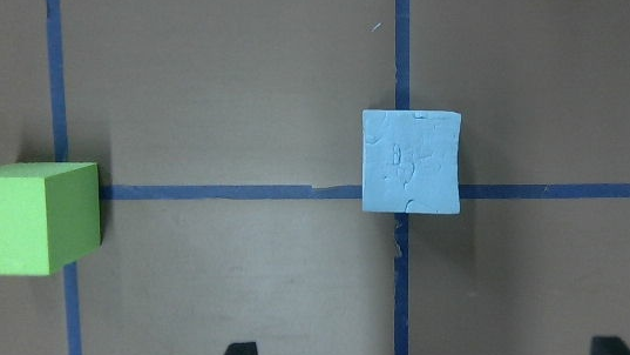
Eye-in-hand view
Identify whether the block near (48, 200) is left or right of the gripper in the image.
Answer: Pretty sure it's left.
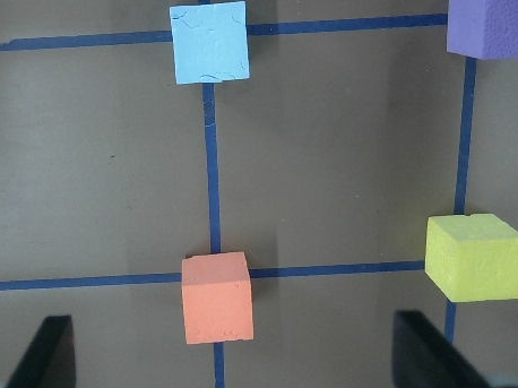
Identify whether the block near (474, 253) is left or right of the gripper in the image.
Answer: Pretty sure it's right.
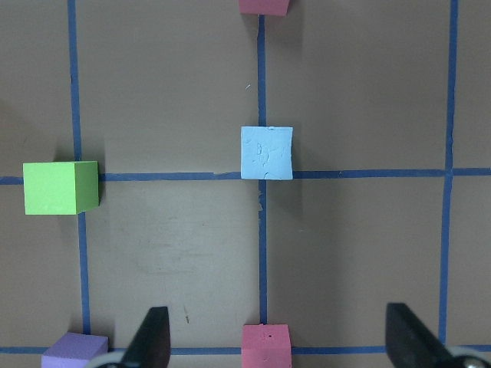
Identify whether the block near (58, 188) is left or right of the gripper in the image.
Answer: Pretty sure it's left.
